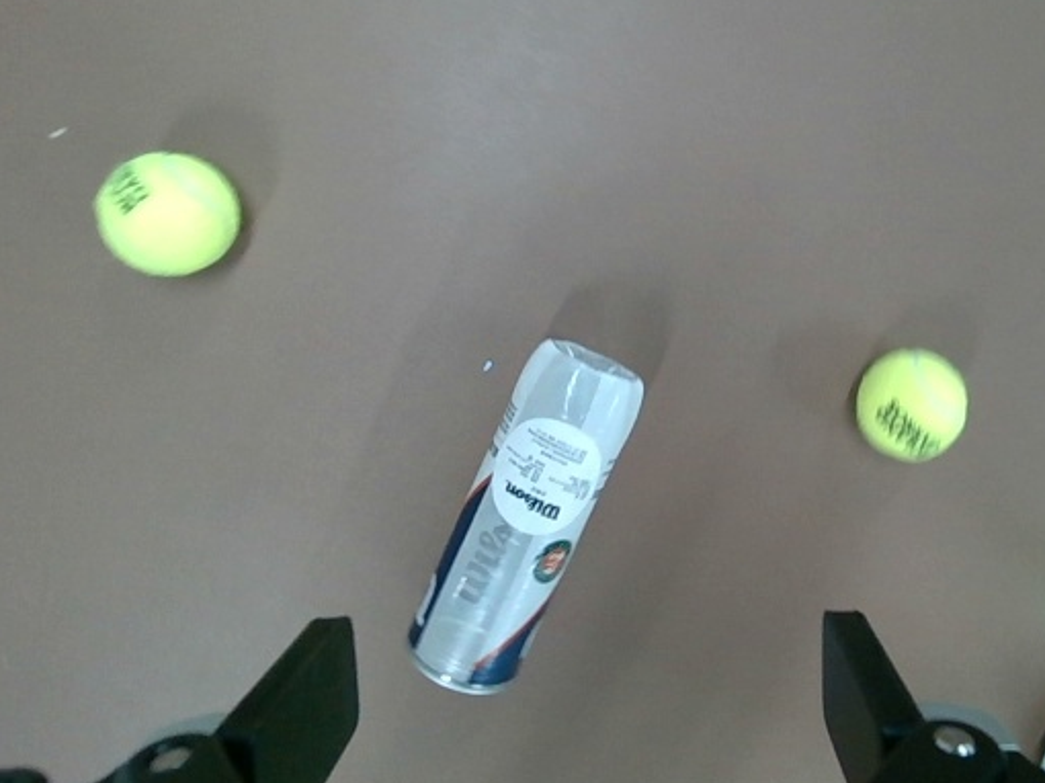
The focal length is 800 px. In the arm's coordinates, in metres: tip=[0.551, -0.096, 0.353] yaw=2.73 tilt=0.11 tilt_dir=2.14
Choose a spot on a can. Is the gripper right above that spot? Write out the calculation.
Can: at (576, 400)
Where the gripper would land: (571, 343)
Error right in the picture ≈ 0.003 m
Error up in the picture ≈ -0.028 m
Picture right, in the arm's axes = (cos(yaw), sin(yaw)) = (cos(2.73), sin(2.73)) = (-0.916, 0.400)
Picture up, in the arm's axes = (-sin(yaw), cos(yaw)) = (-0.400, -0.916)
Move = error right × picture right + error up × picture up = 0.003 × (-0.916, 0.400) + (-0.028) × (-0.400, -0.916) = (0.008, 0.027) m
New position = tip + move = (0.551, -0.096) + (0.008, 0.027) = (0.559, -0.069) m
Length of the move = √(0.008² + 0.027²) = 0.028 m
Lined up (within 0.02 m)? 0.028 ≥ 0.02, so no
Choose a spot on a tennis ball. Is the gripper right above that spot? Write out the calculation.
Tennis ball: at (166, 210)
Where the gripper would land: (571, 343)
Error right in the picture ≈ -0.213 m
Error up in the picture ≈ 0.084 m
Picture right, in the arm's axes = (cos(yaw), sin(yaw)) = (cos(2.73), sin(2.73)) = (-0.916, 0.400)
Picture up, in the arm's axes = (-sin(yaw), cos(yaw)) = (-0.400, -0.916)
Move = error right × picture right + error up × picture up = -0.213 × (-0.916, 0.400) + 0.084 × (-0.400, -0.916) = (0.162, -0.162) m
New position = tip + move = (0.551, -0.096) + (0.162, -0.162) = (0.713, -0.258) m
Length of the move = √(0.162² + (-0.162)²) = 0.229 m
Lined up (within 0.02 m)? 0.229 ≥ 0.02, so no
